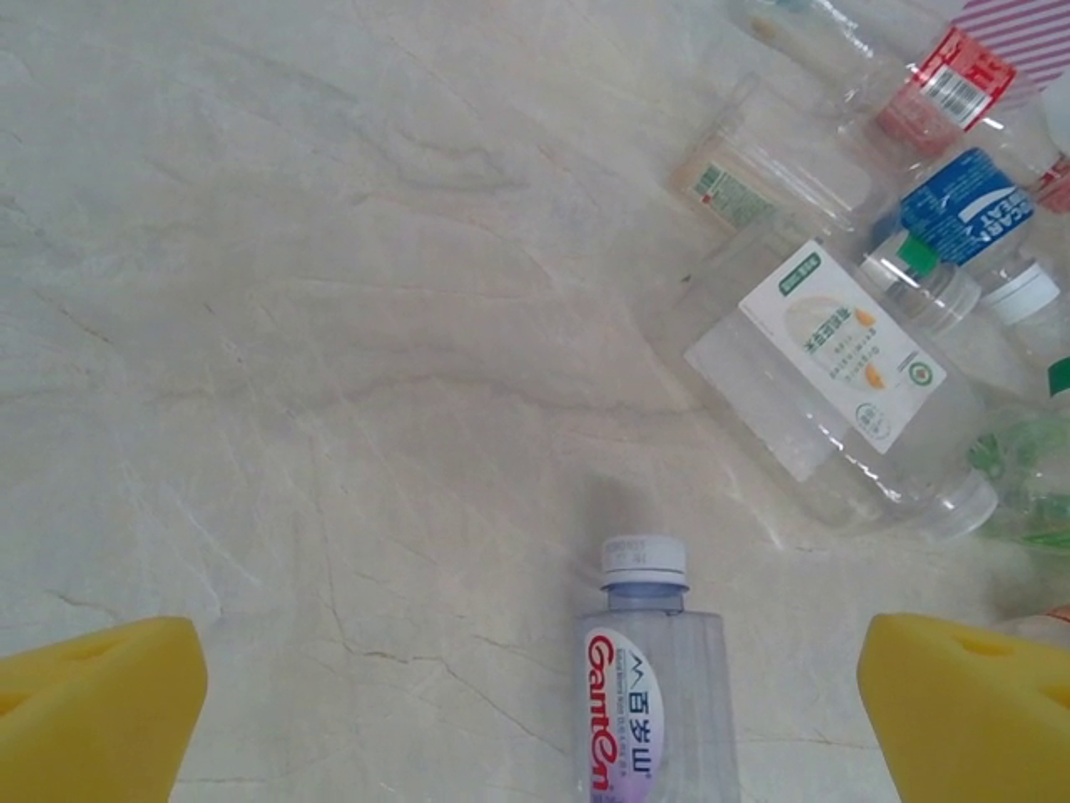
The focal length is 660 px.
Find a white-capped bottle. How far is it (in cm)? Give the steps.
Location: (654, 685)
Edge pixels: (575, 669), (728, 669)
Size in the image = 728 - 575 = 153 px
True size: about 5.3 cm
Distance from the camera = focal length * true size / size in the image = 660 * 5.3 / 153 = 22.9 cm
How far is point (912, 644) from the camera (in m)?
0.082
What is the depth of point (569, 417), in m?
0.299
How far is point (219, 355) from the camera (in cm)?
27.3
